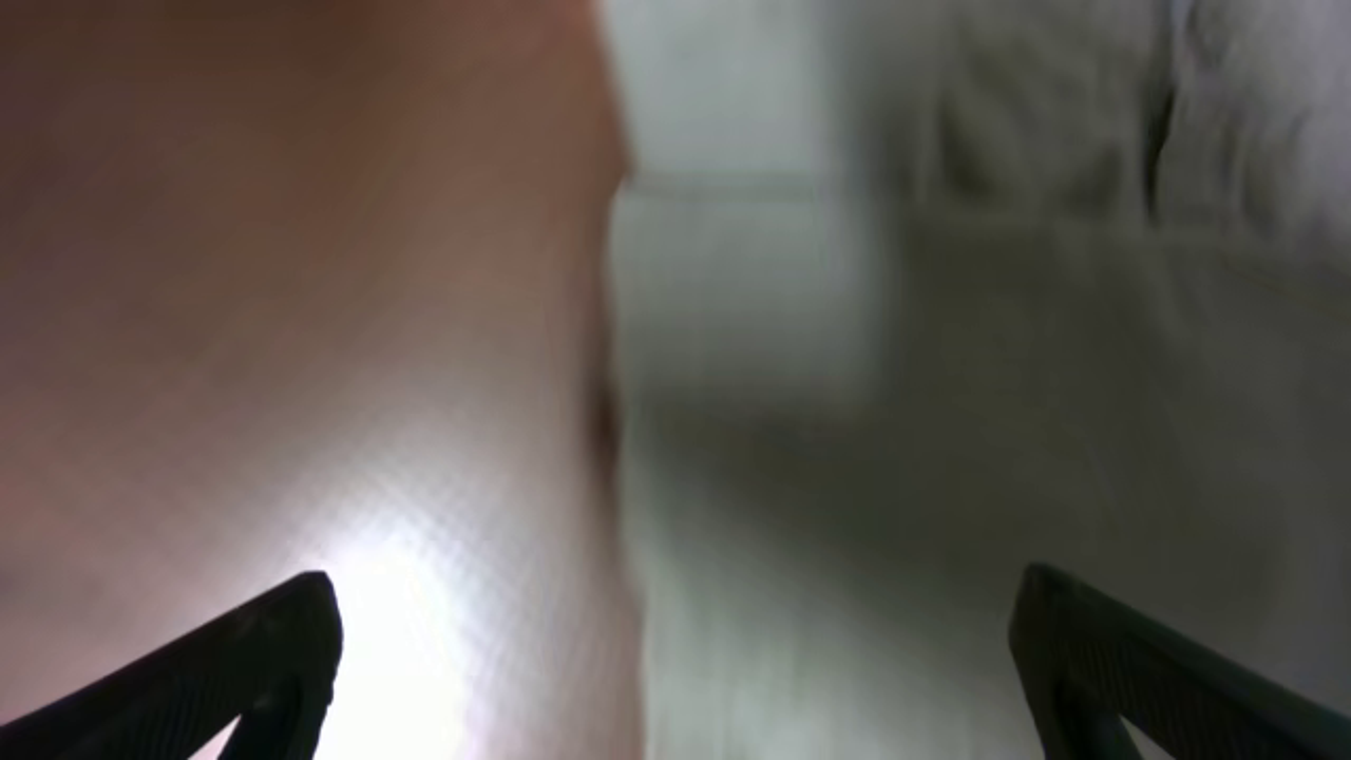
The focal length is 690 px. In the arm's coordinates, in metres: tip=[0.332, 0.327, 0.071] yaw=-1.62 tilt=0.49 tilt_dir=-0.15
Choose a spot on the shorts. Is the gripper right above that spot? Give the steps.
Shorts: at (950, 359)
Going straight down, the gripper lands at: (654, 532)
Offset right in the image: about 0.077 m
Offset up in the image: about 0.045 m
Image right, in the arm's axes = (cos(yaw), sin(yaw)) = (cos(-1.62), sin(-1.62)) = (-0.049, -0.999)
Image up, in the arm's axes = (-sin(yaw), cos(yaw)) = (0.999, -0.049)
Move = offset right * image right + offset up * image up = 0.077 * (-0.049, -0.999) + 0.045 * (0.999, -0.049) = (0.041, -0.079) m
New position = tip + move = (0.332, 0.327) + (0.041, -0.079) = (0.373, 0.248) m
Length of the move = sqrt(0.041^2 + (-0.079)^2) = 0.089 m
Lined up (within 0.02 m)? 0.089 >= 0.02, so no
